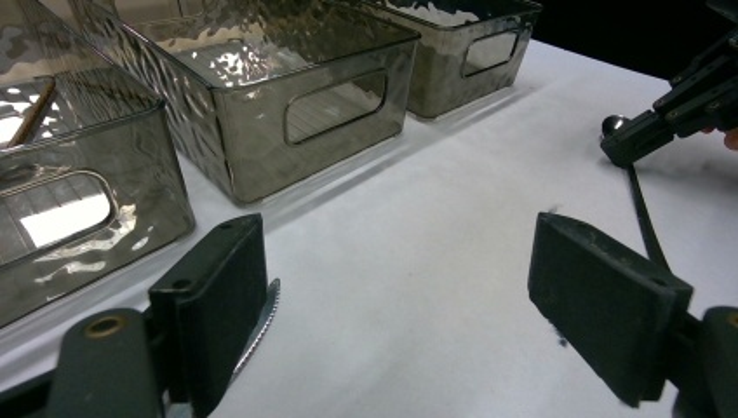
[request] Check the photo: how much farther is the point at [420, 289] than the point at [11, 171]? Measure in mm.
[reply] 63
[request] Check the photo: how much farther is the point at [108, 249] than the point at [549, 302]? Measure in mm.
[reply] 86
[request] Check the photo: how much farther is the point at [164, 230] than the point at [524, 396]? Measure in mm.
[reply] 36
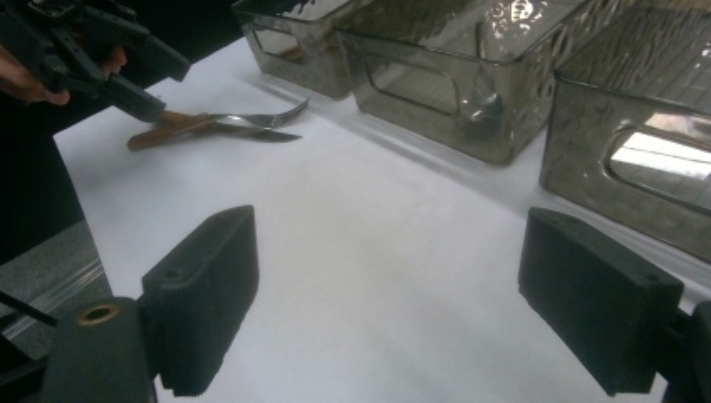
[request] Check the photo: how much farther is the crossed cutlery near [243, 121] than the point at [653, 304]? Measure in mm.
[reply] 291
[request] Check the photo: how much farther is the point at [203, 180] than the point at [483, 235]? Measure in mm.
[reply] 101
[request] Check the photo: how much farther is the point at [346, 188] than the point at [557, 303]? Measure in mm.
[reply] 182
